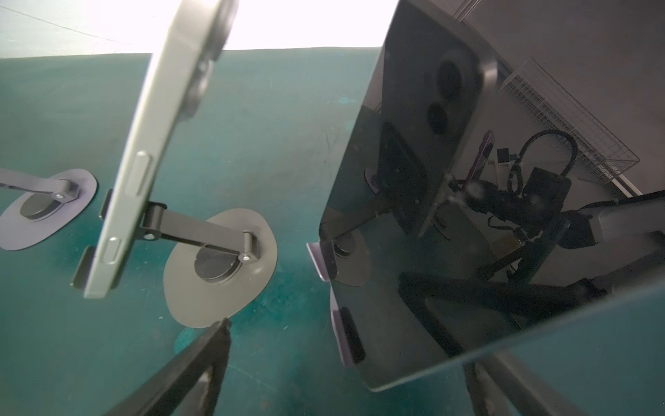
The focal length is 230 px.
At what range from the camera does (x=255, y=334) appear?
0.495 feet

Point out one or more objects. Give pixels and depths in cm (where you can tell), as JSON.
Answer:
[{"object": "black screen", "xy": [468, 215]}, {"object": "grey phone", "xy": [144, 162], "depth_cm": 6.8}]

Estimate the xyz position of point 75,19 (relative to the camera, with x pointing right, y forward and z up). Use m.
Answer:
(-0.471, 0.413, 0.301)

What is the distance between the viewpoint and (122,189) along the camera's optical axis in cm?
7.3

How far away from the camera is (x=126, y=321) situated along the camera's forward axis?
0.162m

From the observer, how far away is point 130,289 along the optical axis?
175 mm

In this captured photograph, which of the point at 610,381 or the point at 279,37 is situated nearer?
the point at 610,381

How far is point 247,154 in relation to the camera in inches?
9.77

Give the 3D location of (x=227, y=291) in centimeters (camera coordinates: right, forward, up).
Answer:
(-8.1, 16.7, -5.9)

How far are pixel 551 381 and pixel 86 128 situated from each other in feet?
1.663

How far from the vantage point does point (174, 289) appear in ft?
0.561

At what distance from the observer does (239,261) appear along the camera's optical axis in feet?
0.580

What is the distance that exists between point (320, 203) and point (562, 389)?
184 mm

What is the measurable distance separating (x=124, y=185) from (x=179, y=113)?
30mm

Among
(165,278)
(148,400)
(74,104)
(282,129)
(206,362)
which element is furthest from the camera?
(74,104)

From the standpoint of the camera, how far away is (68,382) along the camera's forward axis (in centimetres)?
14.4

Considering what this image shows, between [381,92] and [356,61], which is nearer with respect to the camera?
[381,92]

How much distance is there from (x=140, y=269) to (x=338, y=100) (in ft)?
0.830
